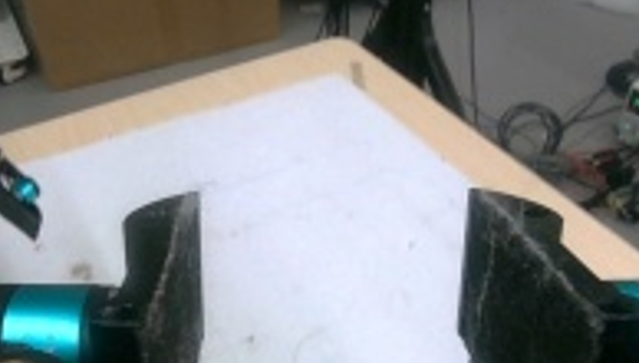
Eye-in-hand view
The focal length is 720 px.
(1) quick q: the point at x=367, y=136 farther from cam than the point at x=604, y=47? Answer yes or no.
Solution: No.
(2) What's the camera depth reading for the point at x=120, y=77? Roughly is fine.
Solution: ~7 feet.
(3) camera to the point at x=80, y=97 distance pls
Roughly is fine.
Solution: ~7 feet.
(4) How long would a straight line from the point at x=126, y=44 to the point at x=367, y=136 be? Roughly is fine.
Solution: ~5 feet.
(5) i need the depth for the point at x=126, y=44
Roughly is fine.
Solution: ~7 feet.
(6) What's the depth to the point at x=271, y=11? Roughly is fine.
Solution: ~7 feet.
